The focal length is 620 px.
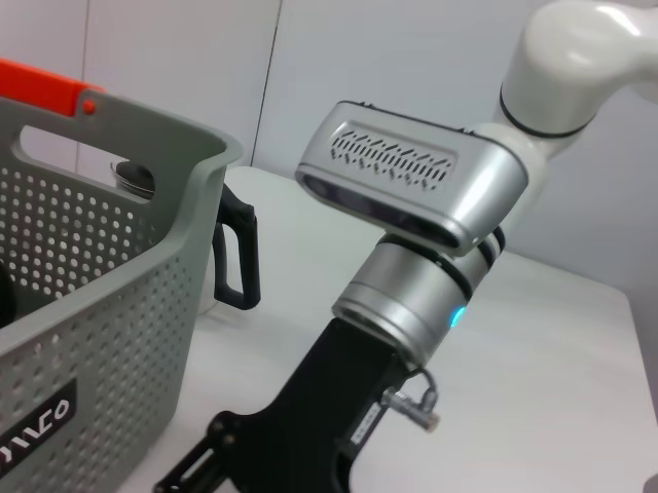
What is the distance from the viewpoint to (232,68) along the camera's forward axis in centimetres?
83.1

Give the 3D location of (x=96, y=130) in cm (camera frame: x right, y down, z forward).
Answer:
(-14.7, -7.8, 40.9)

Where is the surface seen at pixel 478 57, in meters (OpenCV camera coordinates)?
(0.200, -0.250, 0.810)

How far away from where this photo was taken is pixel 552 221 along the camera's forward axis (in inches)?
33.27

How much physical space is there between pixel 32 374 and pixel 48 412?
0.026 metres

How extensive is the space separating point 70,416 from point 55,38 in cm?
38.9

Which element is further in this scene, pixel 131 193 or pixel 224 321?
pixel 224 321

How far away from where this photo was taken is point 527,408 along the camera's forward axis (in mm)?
529

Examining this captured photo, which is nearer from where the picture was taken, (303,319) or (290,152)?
(303,319)

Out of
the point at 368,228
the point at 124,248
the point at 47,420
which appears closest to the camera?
the point at 47,420

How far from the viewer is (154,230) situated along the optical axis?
0.415 m

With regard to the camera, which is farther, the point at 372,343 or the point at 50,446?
the point at 372,343

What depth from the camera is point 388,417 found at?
0.476 meters

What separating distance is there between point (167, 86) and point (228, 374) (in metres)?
0.379

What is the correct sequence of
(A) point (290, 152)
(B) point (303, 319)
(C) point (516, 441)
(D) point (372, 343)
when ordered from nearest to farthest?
(D) point (372, 343) → (C) point (516, 441) → (B) point (303, 319) → (A) point (290, 152)

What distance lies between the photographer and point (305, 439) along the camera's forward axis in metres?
0.291

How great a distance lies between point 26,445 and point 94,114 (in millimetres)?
230

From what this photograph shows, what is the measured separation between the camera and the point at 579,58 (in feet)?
1.073

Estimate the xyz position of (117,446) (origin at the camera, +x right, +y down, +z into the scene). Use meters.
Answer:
(-0.107, 0.102, 0.330)

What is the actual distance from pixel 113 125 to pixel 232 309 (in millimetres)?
216

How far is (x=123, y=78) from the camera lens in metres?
0.640

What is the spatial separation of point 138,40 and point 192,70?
0.370ft

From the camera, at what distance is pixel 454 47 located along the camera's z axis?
0.815 m
